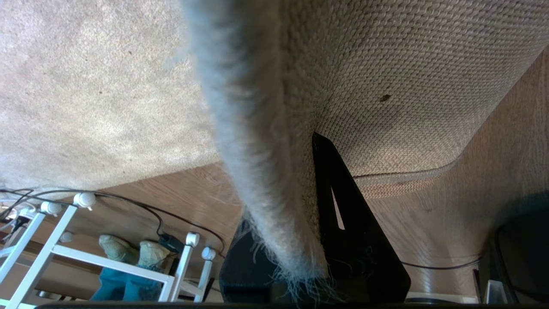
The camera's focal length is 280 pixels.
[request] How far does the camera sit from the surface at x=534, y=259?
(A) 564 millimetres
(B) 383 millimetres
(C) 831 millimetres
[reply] (B)
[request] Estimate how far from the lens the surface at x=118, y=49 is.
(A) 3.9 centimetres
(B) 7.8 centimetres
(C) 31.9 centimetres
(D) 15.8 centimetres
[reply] (C)
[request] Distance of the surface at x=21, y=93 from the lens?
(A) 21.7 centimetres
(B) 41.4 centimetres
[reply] (B)
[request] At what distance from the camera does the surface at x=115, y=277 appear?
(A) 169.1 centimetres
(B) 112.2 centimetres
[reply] (B)
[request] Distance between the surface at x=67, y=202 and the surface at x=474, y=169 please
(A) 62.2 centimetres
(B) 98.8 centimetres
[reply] (B)
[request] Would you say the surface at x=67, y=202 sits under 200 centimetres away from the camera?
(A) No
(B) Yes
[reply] (B)
